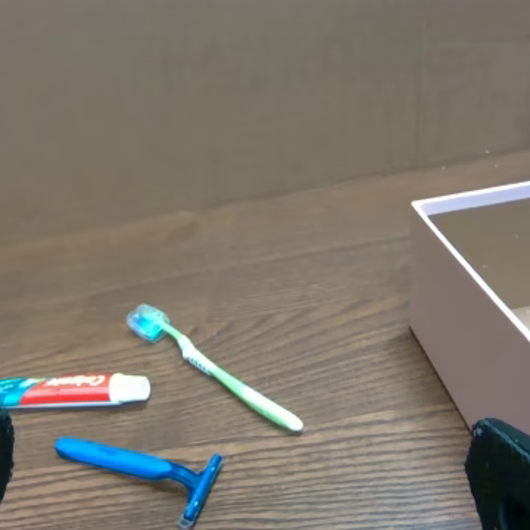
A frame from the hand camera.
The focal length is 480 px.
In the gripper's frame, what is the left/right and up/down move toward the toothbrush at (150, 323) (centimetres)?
Aligning the claw with the toothbrush at (150, 323) in the gripper's own frame takes 7.4 centimetres to the left and 14.9 centimetres down.
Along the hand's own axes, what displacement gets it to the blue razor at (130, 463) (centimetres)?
In the end effector's own frame, reaching the blue razor at (130, 463) takes a move of 6.3 centimetres to the left, 15.6 centimetres down and 13.0 centimetres forward.
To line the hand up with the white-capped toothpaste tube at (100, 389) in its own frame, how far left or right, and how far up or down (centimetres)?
Move the gripper 9.7 centimetres to the left and 15.4 centimetres down.
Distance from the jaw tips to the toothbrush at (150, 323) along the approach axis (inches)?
10.7 inches forward.
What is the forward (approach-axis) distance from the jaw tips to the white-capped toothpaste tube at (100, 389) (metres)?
0.193 metres more.
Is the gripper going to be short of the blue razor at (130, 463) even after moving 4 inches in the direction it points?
yes
